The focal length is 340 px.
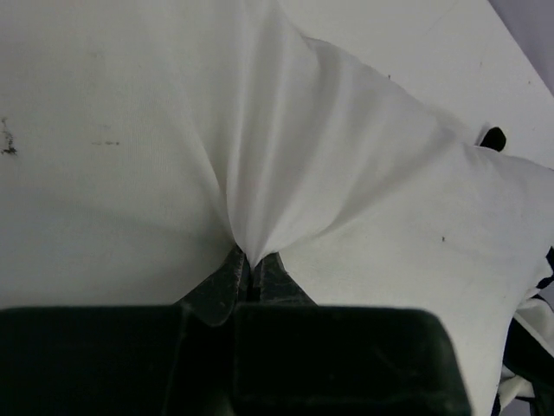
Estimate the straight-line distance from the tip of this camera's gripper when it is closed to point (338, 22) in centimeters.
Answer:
28.5

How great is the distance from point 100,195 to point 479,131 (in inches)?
19.64

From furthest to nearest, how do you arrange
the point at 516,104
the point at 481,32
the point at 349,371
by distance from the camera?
the point at 516,104 → the point at 481,32 → the point at 349,371

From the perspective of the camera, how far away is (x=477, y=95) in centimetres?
46.6

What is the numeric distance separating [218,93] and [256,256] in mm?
140

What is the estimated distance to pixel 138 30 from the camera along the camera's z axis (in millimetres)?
213

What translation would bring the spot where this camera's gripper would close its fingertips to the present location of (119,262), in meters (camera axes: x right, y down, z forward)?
(-0.091, 0.016, 0.067)

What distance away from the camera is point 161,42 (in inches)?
8.57

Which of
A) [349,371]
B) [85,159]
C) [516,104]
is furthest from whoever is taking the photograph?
[516,104]

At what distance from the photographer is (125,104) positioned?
8.37 inches

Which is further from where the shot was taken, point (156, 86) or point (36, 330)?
point (156, 86)

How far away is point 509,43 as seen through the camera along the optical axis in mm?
478

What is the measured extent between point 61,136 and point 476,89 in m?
0.499

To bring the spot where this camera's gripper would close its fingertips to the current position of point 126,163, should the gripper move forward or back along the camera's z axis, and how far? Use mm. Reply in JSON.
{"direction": "forward", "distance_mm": 64}

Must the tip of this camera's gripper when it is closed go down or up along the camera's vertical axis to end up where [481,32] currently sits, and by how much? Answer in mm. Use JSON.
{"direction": "up", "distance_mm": 253}

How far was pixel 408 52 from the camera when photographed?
0.388 metres

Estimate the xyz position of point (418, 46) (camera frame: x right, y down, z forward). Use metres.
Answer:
(0.174, -0.193, 0.395)

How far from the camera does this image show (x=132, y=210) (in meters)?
0.217

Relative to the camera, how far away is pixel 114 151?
0.211 meters

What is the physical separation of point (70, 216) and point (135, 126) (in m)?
0.068

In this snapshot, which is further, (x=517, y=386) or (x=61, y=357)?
(x=517, y=386)

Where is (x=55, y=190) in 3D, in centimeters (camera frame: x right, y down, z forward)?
(-12.8, -1.3, 20.0)

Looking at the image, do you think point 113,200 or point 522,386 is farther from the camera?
point 522,386

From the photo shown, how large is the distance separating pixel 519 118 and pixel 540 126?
2.76 inches

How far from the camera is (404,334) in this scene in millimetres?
33

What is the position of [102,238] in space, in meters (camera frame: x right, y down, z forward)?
(-0.105, 0.017, 0.212)

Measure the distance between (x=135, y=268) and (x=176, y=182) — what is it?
62 mm
